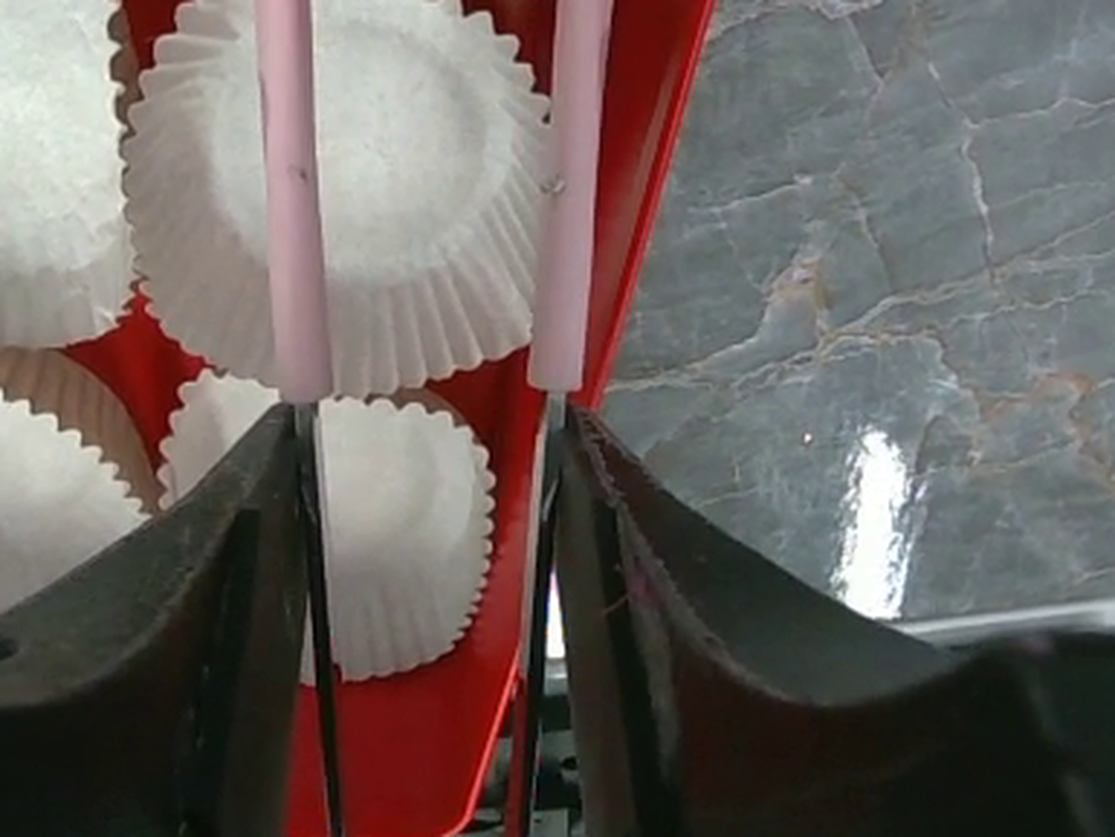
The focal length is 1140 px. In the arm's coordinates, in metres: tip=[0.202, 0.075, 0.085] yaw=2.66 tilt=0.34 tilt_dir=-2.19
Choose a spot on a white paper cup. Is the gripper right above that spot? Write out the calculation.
White paper cup: pixel (430, 108)
Going straight down, the gripper lands at: (415, 186)
Offset right in the image ≈ 0.002 m
Offset up in the image ≈ 0.015 m
Image right, in the arm's axes = (cos(yaw), sin(yaw)) = (cos(2.66), sin(2.66)) = (-0.886, 0.463)
Image up, in the arm's axes = (-sin(yaw), cos(yaw)) = (-0.463, -0.886)
Move = offset right · image right + offset up · image up = 0.002 · (-0.886, 0.463) + 0.015 · (-0.463, -0.886) = (-0.009, -0.012) m
Target = tip + move = (0.202, 0.075) + (-0.009, -0.012) = (0.193, 0.063) m
Distance to move = √((-0.009)² + (-0.012)²) = 0.015 m
Lined up (within 0.02 m)? 0.015 < 0.02, so yes
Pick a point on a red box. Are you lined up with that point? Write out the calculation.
Red box: pixel (424, 728)
Going straight down, the gripper lands at: (415, 186)
Offset right in the image ≈ -0.001 m
Offset up in the image ≈ -0.116 m
Image right, in the arm's axes = (cos(yaw), sin(yaw)) = (cos(2.66), sin(2.66)) = (-0.886, 0.463)
Image up, in the arm's axes = (-sin(yaw), cos(yaw)) = (-0.463, -0.886)
Move = offset right · image right + offset up · image up = -0.001 · (-0.886, 0.463) + (-0.116) · (-0.463, -0.886) = (0.055, 0.102) m
Target = tip + move = (0.202, 0.075) + (0.055, 0.102) = (0.257, 0.177) m
Distance to move = √(0.055² + 0.102²) = 0.116 m
Lined up (within 0.02 m)? 0.116 ≥ 0.02, so no
